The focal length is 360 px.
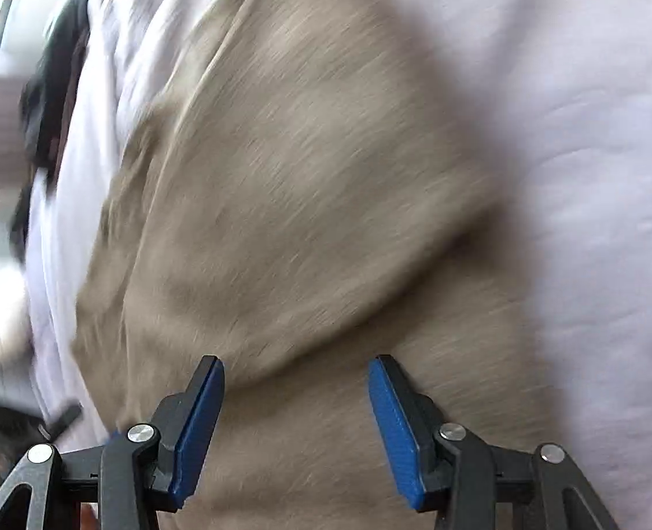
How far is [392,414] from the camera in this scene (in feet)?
0.286

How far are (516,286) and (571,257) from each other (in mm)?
19

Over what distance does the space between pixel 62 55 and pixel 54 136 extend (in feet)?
0.537

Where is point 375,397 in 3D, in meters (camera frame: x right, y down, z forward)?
(0.016, 0.041, 0.104)

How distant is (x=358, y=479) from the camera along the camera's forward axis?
10.9cm

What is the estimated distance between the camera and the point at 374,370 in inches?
4.37

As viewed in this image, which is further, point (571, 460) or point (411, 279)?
point (411, 279)

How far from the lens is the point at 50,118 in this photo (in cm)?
46.8

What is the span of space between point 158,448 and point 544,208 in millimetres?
117

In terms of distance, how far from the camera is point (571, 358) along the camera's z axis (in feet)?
0.263

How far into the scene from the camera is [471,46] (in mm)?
100

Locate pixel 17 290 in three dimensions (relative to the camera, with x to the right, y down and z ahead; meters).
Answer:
(-1.026, 0.080, 0.862)

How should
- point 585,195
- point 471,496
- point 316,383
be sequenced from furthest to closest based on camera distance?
point 316,383
point 585,195
point 471,496

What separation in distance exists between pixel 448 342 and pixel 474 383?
0.048ft

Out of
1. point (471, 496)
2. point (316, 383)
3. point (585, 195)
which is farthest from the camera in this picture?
point (316, 383)

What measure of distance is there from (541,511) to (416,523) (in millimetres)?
66

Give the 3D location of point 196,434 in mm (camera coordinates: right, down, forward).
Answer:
(-32, 43, 79)

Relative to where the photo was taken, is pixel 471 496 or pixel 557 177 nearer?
pixel 471 496

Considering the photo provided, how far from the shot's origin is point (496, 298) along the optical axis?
9.5 cm

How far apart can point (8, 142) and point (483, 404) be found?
203.8 centimetres

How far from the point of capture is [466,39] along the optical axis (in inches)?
3.96

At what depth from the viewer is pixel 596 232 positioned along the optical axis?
0.078 metres
